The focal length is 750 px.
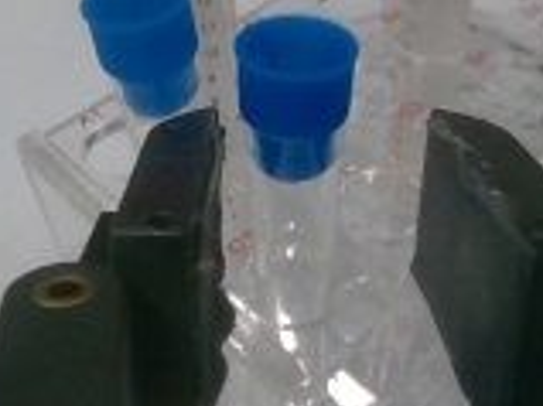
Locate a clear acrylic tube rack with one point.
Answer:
(329, 404)

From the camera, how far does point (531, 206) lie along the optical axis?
7.5cm

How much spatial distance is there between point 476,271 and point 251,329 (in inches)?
1.90

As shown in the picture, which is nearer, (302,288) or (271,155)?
(271,155)

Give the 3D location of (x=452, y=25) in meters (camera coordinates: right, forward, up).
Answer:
(0.040, 0.163, 0.039)

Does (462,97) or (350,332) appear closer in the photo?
(350,332)

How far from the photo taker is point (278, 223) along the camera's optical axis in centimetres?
9.6

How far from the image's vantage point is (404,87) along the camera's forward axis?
16.3 cm

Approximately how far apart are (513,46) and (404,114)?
0.04 meters

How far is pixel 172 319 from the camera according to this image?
0.244 ft

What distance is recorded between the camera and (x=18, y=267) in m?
0.22

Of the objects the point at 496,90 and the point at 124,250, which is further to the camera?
the point at 496,90

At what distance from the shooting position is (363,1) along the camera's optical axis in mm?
189

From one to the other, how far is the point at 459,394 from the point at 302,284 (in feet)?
0.29

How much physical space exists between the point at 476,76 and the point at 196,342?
0.11m

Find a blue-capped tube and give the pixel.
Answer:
(295, 110)

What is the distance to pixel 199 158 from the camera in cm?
8.6

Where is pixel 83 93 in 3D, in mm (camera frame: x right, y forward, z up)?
(-70, 270, 41)

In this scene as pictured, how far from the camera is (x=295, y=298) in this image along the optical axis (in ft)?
0.41
